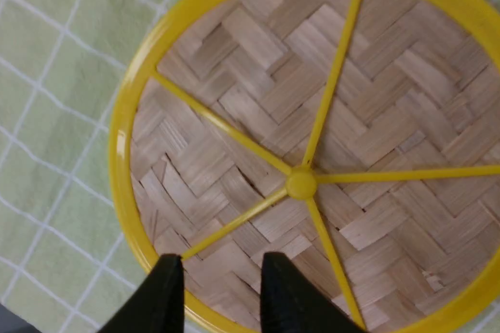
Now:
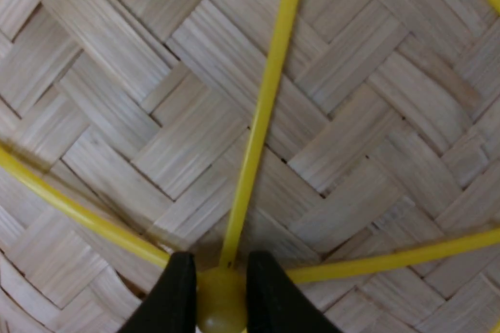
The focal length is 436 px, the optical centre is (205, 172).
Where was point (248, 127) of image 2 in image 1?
[324, 84]
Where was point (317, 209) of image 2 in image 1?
[364, 135]
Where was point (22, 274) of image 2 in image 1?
[179, 174]
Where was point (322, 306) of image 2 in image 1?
[364, 207]
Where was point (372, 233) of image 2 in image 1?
[398, 153]
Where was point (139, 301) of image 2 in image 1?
[250, 190]
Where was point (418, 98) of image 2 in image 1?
[423, 70]
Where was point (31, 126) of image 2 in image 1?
[204, 84]
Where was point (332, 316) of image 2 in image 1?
[372, 213]
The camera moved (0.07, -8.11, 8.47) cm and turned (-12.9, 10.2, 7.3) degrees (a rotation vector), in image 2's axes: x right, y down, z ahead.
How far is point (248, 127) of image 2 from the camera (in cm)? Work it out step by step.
Same point in image 1: (324, 84)
Lens distortion: small
Without the rotation = (324, 84) rotated by (12.9, -10.2, -7.3) degrees = (230, -31)
Parallax in y = -31 - 127 = -158 px
Pixels from centre = -31 - 172 = -203 px
Depth = (focal length * move down - pixels from centre * move ahead) / parallax = (436 * (-8.11) - (-203) * 8.47) / (-158) = (-3535.96 - (-1719.41)) / (-158) = -1816.55 / (-158) = 11.5 cm
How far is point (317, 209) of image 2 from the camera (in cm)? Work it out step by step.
Same point in image 1: (364, 135)
Lens distortion: small
Without the rotation = (364, 135) rotated by (12.9, -10.2, -7.3) degrees = (274, 21)
Parallax in y = 21 - 209 = -188 px
Pixels from centre = 21 - 172 = -151 px
Depth = (focal length * move down - pixels from centre * move ahead) / parallax = (436 * (-8.11) - (-151) * 8.47) / (-188) = (-3535.96 - (-1278.97)) / (-188) = -2256.99 / (-188) = 12.0 cm
